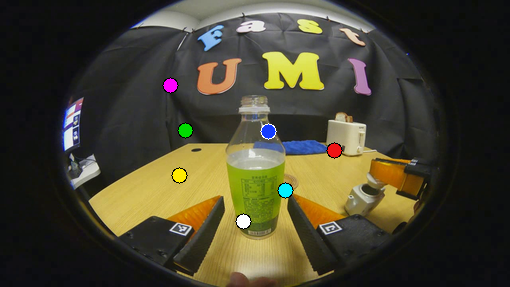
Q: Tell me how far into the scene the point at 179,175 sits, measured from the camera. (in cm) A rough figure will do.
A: ~33cm
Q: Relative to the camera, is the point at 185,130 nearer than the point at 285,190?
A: nope
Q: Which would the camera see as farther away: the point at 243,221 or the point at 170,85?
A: the point at 170,85
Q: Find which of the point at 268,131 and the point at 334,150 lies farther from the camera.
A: the point at 334,150
